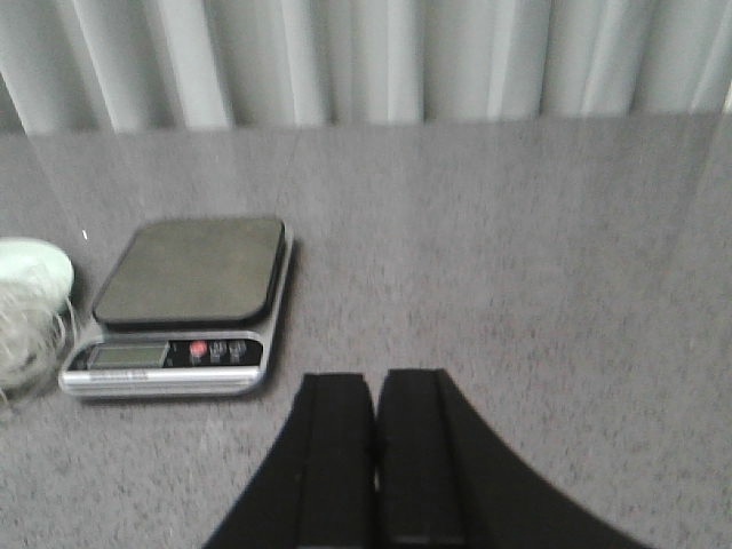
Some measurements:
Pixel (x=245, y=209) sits 61.3 cm from the camera.
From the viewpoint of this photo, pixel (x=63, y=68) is 77.7 cm away.
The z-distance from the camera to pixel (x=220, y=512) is 34.2 cm.
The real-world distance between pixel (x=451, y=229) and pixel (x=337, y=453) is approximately 49.4 cm.
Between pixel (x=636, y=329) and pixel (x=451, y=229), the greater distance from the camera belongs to pixel (x=451, y=229).
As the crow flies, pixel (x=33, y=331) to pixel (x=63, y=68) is 48.4 cm.
